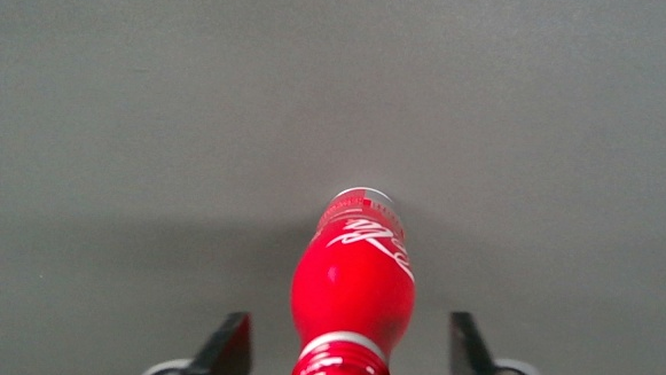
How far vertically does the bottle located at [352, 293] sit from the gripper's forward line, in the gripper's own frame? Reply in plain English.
From the hand camera's perspective, the bottle located at [352, 293] is offset from the gripper centerline by 1.7cm up.
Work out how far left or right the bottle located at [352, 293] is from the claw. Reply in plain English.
In the left-right direction, the bottle located at [352, 293] is displaced from the claw by 0.4cm right.
